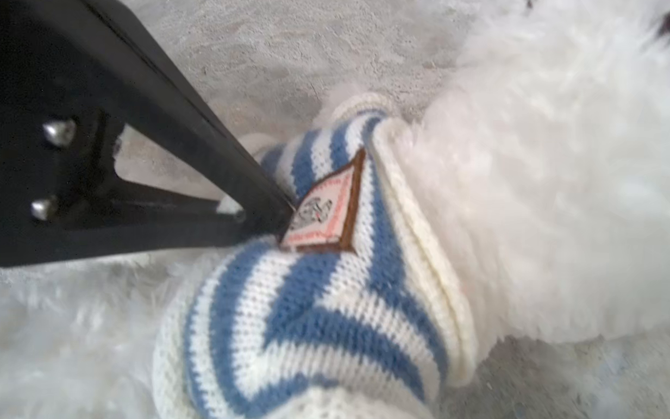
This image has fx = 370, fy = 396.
Query: From where this photo was taken, how far away is point (52,255), in inches?
Result: 4.1 inches
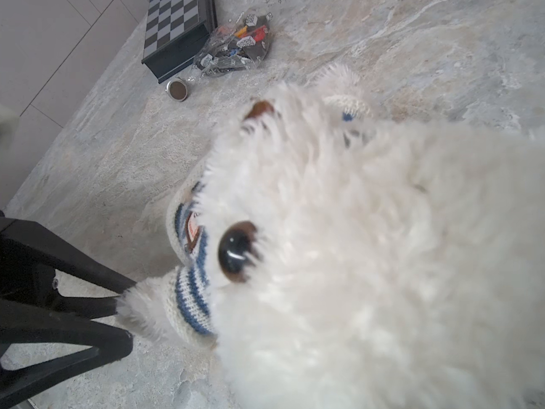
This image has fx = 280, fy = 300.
Query: From where this photo was taken, how far away is point (398,6), in inches?
Result: 13.8 inches
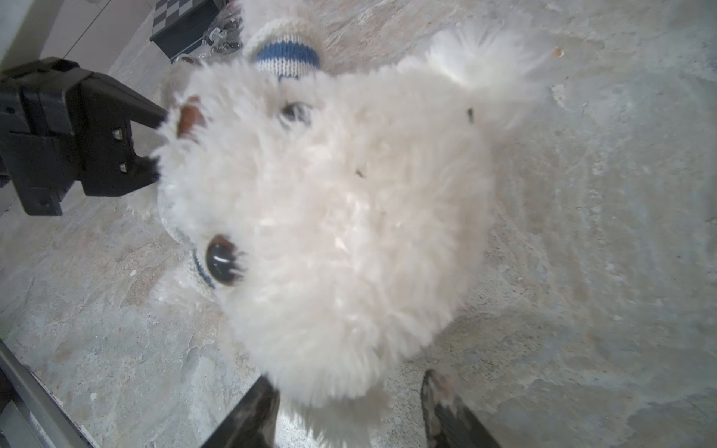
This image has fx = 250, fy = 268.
Query: From where this photo was taken, how far away is point (446,222), in inches?
Result: 2.6 inches
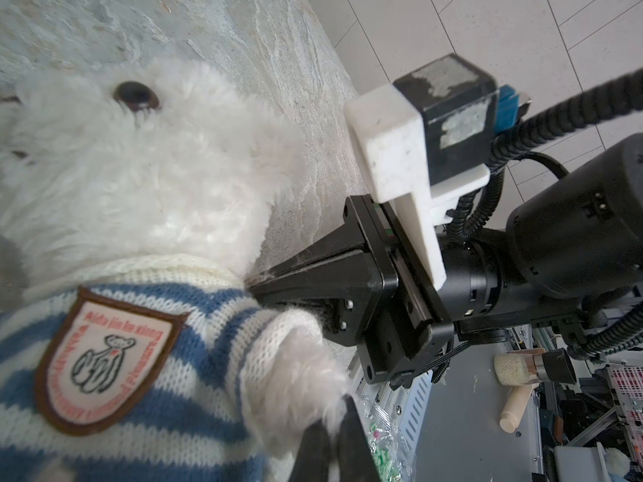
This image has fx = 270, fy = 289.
Query: From where this photo was taken, how far away is point (277,64), in inches?
Result: 15.9 inches
